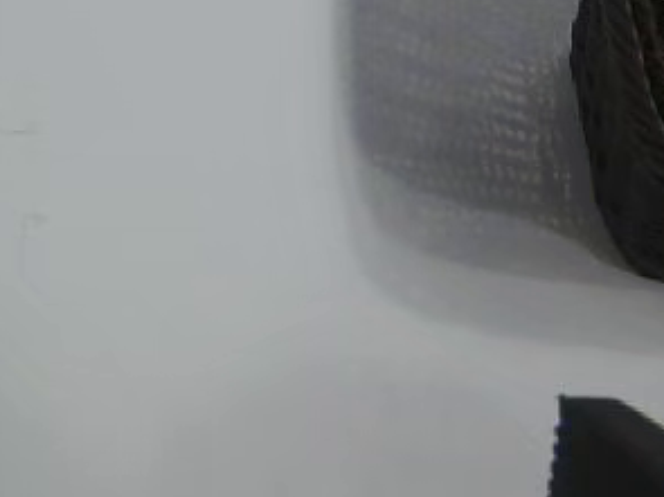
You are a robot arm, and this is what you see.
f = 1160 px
> how far away is the spot at (539, 55) from the camera in this shot
Tell me briefly.
Its depth is about 52.8 centimetres.
> Tell me how far into the scene the spot at (523, 86) sits, measured from the camera. Tell me briefly.
About 51.4 centimetres.
> For this image, is the camera closer to the spot at (480, 57) or not, when compared with the spot at (626, 113)?
No
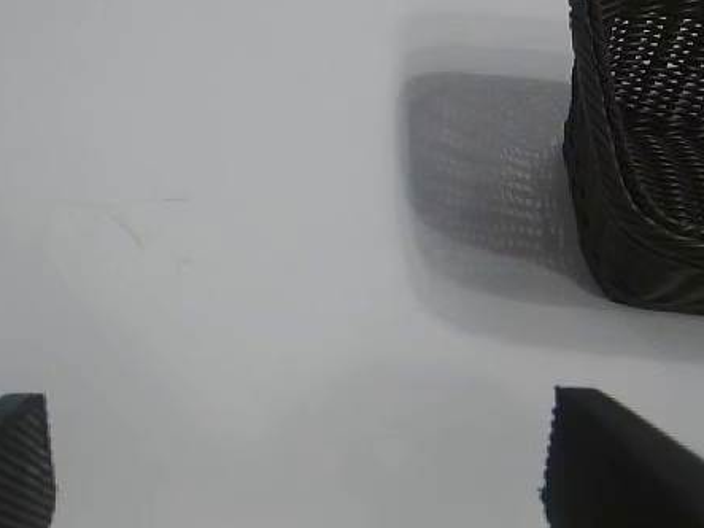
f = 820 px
> how far away is the spot at (301, 275) from the camera in this shot
Tell me briefly.
Its depth is about 43.5 centimetres.
> Tell me how far into the scene the spot at (208, 519) sits, measured from the camera. Tell me briefly.
About 34.9 centimetres.
> For this image, is the camera closer to the spot at (239, 466) or not, when compared with the spot at (127, 23)?
Yes
